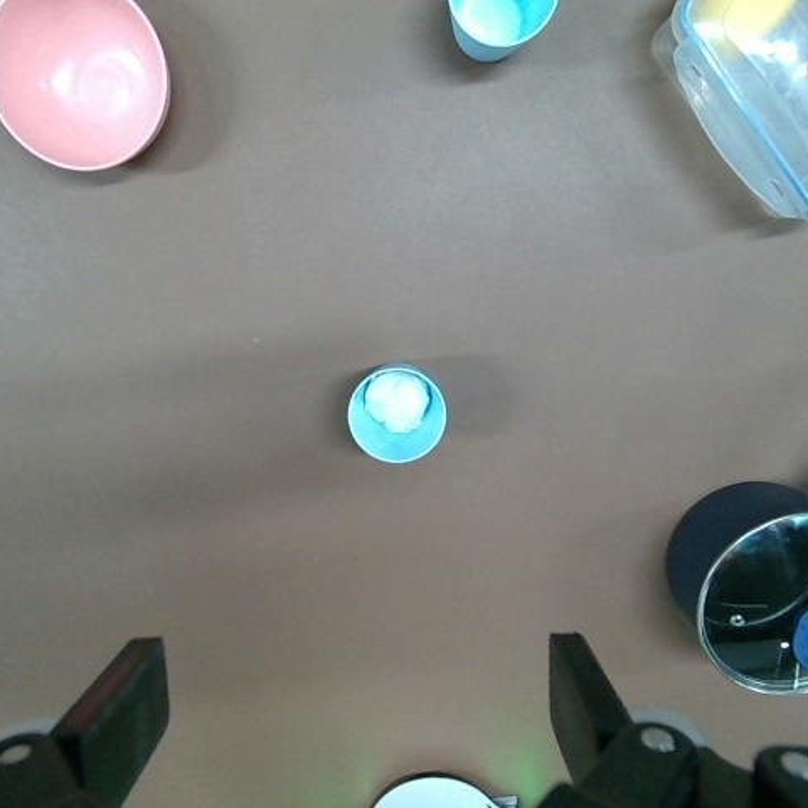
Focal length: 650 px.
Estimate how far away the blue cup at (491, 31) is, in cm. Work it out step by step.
True span ≈ 6.3 cm
Edge pixels: (453, 31), (539, 31)
Apparent span = 539 − 453 = 86 px
Distance from the camera = focal length × true span ÷ apparent span = 650 × 6.3 ÷ 86 = 47.6 cm
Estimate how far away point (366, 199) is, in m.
0.547
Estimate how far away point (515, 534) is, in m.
0.623
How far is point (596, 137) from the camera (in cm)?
53.3
